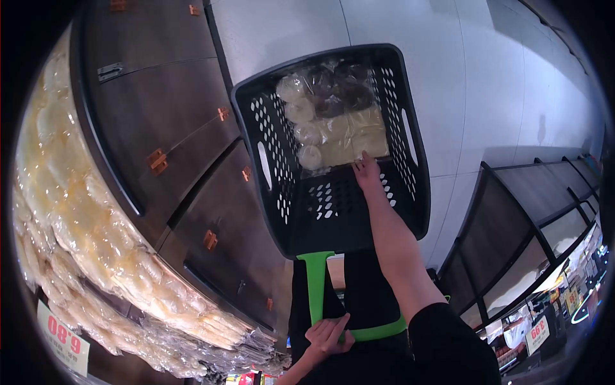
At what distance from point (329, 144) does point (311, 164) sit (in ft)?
0.336

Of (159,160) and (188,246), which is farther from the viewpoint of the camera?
(188,246)

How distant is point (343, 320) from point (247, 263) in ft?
1.762

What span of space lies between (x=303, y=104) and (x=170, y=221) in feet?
1.731

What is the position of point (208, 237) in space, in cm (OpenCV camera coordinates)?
(-32.5, 11.7, 52.9)

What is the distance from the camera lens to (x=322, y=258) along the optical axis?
1.557 feet

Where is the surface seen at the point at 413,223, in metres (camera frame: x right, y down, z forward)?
(0.252, 0.062, 0.458)

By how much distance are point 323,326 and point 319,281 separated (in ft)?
0.394

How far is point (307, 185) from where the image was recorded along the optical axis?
68.1 cm

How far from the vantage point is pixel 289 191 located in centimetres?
60.5

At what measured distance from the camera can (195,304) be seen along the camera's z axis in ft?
1.364

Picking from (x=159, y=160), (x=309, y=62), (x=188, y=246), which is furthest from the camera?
(x=309, y=62)

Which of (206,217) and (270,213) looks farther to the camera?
(206,217)

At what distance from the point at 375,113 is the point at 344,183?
25.0 centimetres

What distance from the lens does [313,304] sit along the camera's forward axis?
41.2cm

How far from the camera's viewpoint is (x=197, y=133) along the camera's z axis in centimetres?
52.5

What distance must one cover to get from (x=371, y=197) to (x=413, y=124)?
0.708 feet

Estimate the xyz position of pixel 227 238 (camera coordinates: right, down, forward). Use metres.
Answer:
(-0.309, 0.140, 0.645)

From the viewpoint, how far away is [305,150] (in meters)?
0.700

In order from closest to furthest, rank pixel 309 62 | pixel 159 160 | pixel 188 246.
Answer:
pixel 159 160 → pixel 188 246 → pixel 309 62

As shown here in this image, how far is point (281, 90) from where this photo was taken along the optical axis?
1.862ft

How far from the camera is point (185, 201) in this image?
45.1 centimetres

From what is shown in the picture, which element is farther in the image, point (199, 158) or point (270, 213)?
point (199, 158)
